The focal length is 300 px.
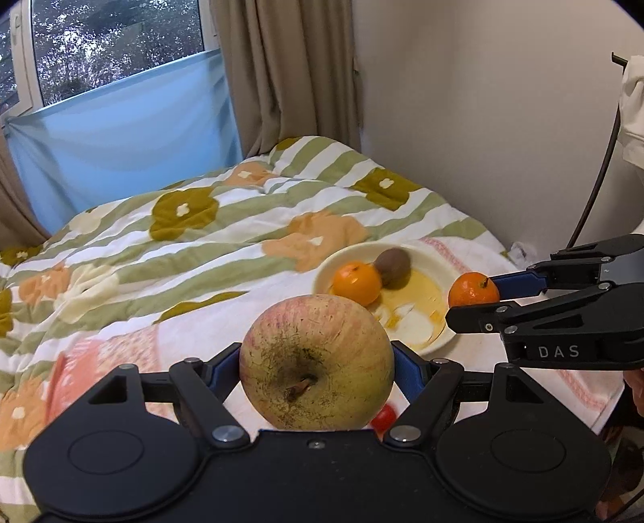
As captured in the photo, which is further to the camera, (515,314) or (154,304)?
(154,304)

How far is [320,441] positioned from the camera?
0.200 feet

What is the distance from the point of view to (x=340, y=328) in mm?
116

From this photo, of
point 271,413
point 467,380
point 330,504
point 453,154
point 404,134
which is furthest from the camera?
point 404,134

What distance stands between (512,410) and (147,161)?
155.0 centimetres

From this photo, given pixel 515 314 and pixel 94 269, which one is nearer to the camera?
pixel 515 314

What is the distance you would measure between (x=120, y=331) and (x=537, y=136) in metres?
1.272

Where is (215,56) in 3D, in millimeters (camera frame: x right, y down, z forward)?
(-482, -1046, 1070)

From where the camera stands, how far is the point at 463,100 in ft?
2.700

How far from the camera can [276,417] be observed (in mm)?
115

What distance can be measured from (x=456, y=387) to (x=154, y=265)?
2.721ft

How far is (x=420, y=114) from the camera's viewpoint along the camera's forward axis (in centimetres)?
103.8

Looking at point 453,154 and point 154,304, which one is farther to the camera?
point 453,154

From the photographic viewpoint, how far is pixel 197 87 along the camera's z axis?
112.8cm

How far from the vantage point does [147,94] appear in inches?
40.28

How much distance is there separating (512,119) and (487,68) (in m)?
0.190

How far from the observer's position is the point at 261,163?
4.011 feet

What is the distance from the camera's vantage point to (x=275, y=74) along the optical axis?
3.285 ft

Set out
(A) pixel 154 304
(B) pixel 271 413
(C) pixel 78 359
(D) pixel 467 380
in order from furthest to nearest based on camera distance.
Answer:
(A) pixel 154 304, (C) pixel 78 359, (B) pixel 271 413, (D) pixel 467 380

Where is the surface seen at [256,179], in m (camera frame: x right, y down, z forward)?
(-0.233, -0.379, 1.091)

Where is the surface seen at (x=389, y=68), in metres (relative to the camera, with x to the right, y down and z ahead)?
(0.312, -0.908, 1.043)

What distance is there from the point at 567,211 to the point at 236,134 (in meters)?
1.472

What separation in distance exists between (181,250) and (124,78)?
0.969 m
